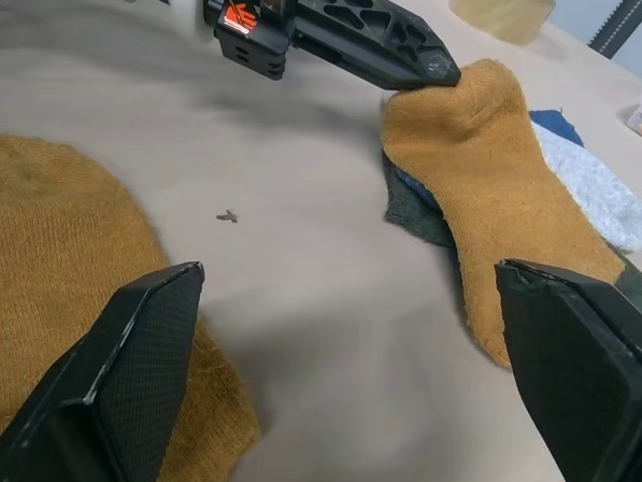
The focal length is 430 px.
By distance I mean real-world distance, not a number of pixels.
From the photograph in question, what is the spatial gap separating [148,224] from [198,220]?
0.022 m

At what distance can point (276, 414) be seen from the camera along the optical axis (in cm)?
12.5

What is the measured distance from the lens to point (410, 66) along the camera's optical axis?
17.6cm

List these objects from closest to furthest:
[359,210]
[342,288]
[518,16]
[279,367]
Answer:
[279,367] → [342,288] → [359,210] → [518,16]

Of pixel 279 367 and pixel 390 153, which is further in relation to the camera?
pixel 390 153

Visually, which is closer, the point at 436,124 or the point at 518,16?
the point at 436,124

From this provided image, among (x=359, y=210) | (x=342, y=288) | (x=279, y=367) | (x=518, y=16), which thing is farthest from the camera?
(x=518, y=16)

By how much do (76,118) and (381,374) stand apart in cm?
16.6

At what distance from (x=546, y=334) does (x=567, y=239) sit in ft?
0.444

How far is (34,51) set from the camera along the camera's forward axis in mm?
202

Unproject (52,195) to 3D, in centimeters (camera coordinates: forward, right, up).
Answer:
(14.0, -9.1, 1.5)

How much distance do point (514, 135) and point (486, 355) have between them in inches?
4.18

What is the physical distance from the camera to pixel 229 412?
0.374 ft

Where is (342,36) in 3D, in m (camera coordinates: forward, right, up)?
(0.170, 0.009, 0.083)

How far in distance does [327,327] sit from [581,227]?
13.2 centimetres

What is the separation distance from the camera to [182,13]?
0.158 meters

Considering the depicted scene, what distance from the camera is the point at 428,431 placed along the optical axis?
138 mm

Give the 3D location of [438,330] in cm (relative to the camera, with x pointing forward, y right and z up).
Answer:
(16.5, 4.5, -3.5)

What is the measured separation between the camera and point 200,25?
6.45 inches

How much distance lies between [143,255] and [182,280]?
0.184 feet

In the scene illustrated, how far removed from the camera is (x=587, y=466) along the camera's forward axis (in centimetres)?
6.7

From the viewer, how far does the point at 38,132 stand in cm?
16.9

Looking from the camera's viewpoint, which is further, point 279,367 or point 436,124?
point 436,124
